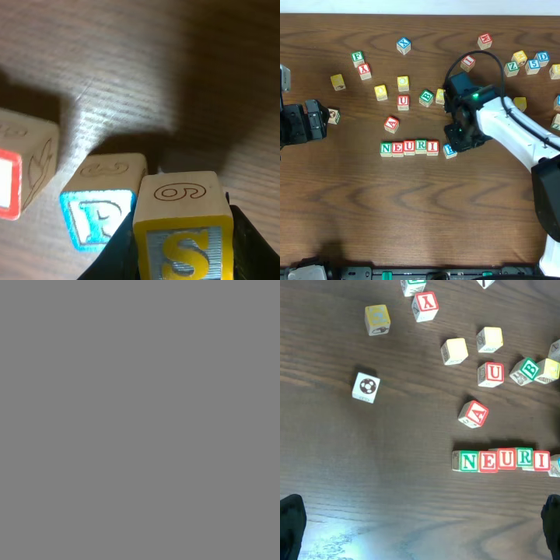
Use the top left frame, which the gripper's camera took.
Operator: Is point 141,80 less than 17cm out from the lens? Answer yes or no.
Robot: yes
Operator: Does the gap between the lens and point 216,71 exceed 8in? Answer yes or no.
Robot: no
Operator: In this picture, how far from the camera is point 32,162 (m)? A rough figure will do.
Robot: 0.10m
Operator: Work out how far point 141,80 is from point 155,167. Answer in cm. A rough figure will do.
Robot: 4cm
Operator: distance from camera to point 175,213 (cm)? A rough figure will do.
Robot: 8cm
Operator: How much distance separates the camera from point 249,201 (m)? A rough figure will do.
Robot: 0.12m
